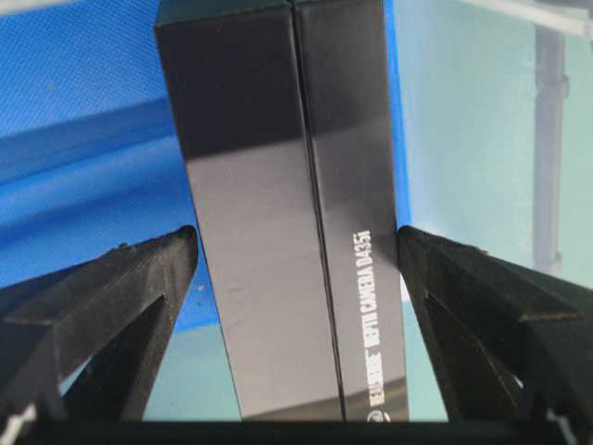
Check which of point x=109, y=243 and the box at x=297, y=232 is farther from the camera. point x=109, y=243
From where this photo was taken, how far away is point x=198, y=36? 5 inches
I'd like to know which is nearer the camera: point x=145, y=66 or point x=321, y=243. point x=321, y=243
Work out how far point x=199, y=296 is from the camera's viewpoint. 10 inches
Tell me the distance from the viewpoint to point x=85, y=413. 5 inches
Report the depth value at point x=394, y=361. 7 inches
